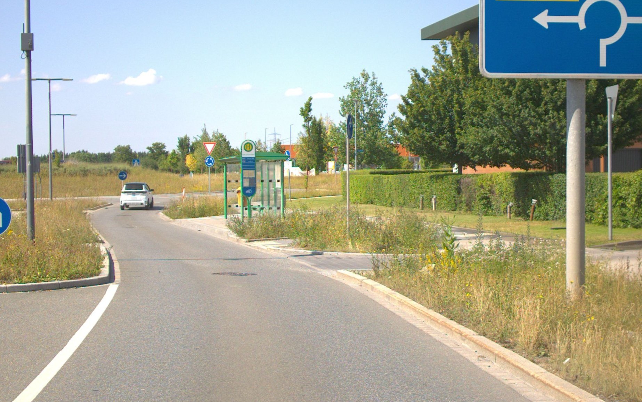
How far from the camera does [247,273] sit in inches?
813

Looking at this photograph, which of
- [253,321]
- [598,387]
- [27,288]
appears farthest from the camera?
[27,288]

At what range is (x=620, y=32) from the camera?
1403 cm

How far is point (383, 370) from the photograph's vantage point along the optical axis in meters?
9.78

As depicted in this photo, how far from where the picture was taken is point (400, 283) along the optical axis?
1714 cm

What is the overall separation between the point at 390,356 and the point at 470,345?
3.68 ft

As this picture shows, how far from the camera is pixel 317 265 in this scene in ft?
74.9

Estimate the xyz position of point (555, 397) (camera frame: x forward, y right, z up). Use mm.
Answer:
(8562, 1683, -1404)

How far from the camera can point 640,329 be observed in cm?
1041

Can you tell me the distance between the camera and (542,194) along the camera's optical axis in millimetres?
35806

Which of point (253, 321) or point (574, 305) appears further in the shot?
point (253, 321)

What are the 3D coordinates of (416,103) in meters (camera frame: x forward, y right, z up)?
(45.25, 3.63, 3.66)

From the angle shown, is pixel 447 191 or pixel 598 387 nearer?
pixel 598 387

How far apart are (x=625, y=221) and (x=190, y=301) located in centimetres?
1817

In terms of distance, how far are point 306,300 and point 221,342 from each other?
4.29 metres

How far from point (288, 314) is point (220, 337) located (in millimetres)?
2106

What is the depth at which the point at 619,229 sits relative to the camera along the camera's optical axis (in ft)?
97.3

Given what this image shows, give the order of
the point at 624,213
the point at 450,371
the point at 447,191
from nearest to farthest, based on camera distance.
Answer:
the point at 450,371 → the point at 624,213 → the point at 447,191

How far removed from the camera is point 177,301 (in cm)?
1546

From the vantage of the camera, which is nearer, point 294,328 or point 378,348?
point 378,348

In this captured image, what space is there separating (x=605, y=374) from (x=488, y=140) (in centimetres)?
2726

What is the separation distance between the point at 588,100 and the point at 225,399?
88.8 feet

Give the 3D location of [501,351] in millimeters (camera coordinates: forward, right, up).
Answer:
(10340, 1564, -1297)
